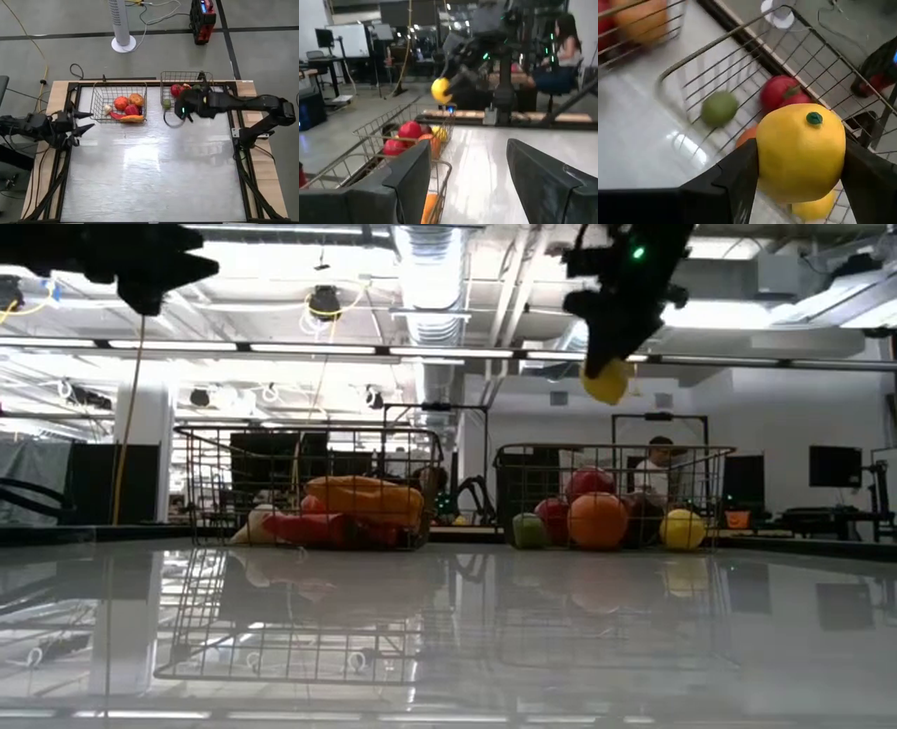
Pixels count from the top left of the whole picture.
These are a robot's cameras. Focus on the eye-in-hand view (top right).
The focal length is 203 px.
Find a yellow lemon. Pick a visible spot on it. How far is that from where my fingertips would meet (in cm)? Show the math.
Where the fingertips would meet: at (797, 147), depth ≈ 10.9 cm
Yellow lemon: at (801, 154), depth ≈ 8.8 cm
Forward = object depth - fingertip depth = 8.8 - 10.9 = -2.1 cm
Right of the fingertips ≈ 0.0 cm
Down from the fingertips ≈ 0.0 cm
Distance = √(forward² + right² + down²) = √((-2.1)² + 0.0² + 0.0²) = 2.1 cm
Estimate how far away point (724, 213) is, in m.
0.061
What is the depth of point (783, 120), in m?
0.096
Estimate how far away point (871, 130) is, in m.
0.403
